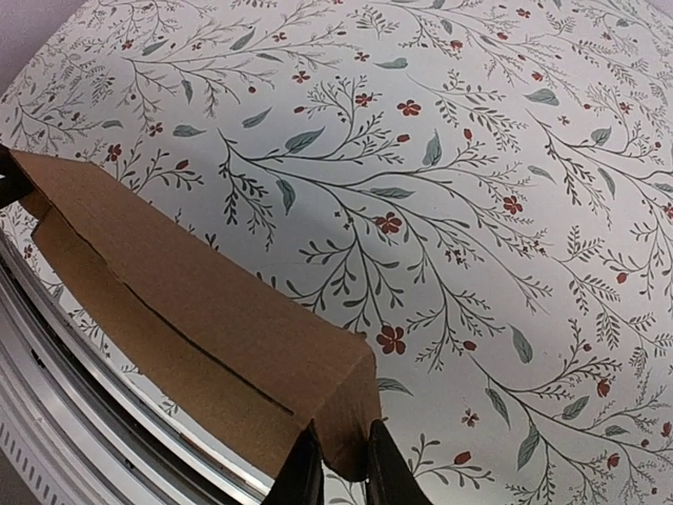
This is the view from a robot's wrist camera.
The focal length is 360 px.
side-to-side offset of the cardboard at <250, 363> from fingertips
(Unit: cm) left: 2.2
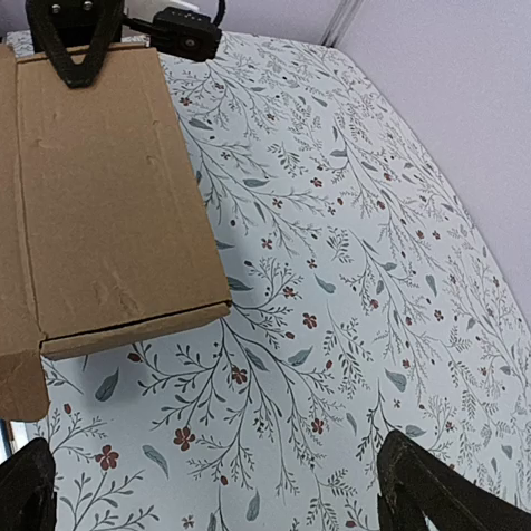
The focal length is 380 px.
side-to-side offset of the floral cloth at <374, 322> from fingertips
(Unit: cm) right: 17.9
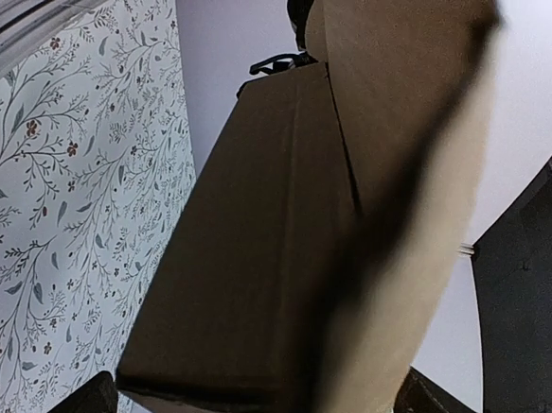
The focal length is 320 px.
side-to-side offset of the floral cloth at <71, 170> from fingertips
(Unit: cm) left: 21.6
